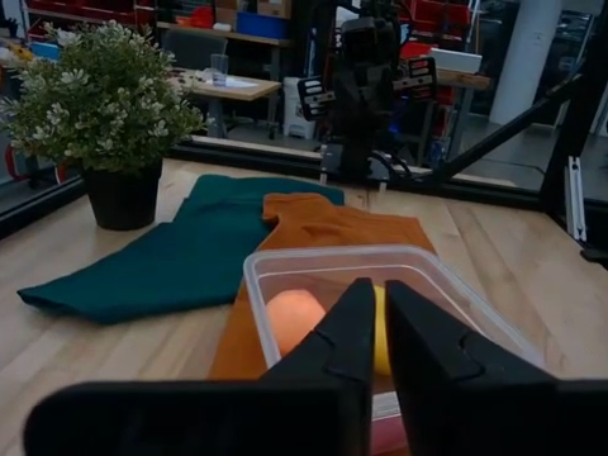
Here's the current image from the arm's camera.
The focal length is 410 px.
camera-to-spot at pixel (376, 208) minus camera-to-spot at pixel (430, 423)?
0.572 meters.
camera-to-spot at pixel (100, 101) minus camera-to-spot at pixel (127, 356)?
0.087 meters.
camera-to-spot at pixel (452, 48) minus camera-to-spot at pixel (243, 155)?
2.763 meters.
